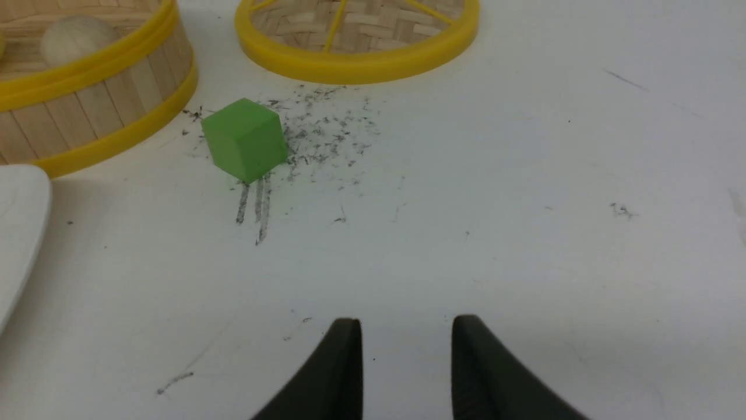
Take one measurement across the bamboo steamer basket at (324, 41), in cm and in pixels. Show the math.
True span ≈ 19.3 cm
Opposite edges: (240, 42), (471, 42)
Apparent span = 471 − 240 = 231 px
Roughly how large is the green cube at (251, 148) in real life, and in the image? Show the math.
True span ≈ 4.8 cm
Opposite edges: (229, 105), (264, 174)
Apparent span = √((264 − 229)² + (174 − 105)²) = 77 px
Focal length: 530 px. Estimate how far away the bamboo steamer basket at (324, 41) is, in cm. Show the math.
Depth = focal length × true span ÷ apparent span = 530 × 19.3 ÷ 231 = 44.3 cm
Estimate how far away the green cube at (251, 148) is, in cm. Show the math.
Depth = focal length × true span ÷ apparent span = 530 × 4.8 ÷ 77 = 33.0 cm
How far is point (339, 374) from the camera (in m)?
0.089
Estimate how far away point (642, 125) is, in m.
0.358
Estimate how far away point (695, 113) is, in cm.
36.5
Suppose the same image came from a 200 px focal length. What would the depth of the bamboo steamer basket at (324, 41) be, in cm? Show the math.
Depth = focal length × true span ÷ apparent span = 200 × 19.3 ÷ 231 = 16.7 cm
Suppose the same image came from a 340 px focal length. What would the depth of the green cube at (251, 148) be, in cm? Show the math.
Depth = focal length × true span ÷ apparent span = 340 × 4.8 ÷ 77 = 21.2 cm
